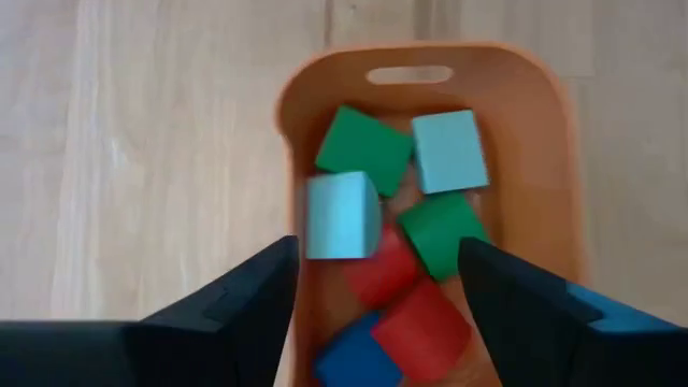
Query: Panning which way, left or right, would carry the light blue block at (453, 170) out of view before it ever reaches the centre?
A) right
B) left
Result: B
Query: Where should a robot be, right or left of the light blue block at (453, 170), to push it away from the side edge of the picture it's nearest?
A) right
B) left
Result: A
